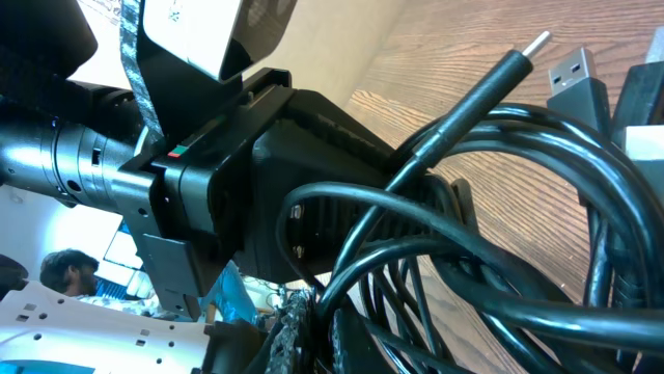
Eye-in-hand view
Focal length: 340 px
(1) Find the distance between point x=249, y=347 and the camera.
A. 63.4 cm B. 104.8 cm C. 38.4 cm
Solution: C.
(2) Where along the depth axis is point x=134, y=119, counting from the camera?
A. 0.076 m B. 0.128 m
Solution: B.
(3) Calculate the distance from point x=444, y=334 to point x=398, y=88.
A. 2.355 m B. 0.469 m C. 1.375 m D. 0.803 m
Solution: B.
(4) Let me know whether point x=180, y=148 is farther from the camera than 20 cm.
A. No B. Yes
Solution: A.
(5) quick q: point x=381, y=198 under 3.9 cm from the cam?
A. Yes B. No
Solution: B.
